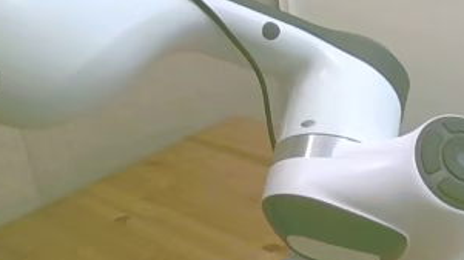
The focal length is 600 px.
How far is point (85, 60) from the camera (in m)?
0.35
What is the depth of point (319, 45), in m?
0.48
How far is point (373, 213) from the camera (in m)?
0.41
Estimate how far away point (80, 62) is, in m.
0.35
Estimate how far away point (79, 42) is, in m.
0.35
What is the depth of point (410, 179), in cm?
39.3
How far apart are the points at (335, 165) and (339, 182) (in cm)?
1.3
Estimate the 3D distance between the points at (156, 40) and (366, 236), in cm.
19.4
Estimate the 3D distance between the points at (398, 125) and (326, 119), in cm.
6.8
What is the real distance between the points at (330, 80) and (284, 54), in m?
0.04
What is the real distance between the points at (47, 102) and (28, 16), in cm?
5.1
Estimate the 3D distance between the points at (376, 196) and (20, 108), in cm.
22.7
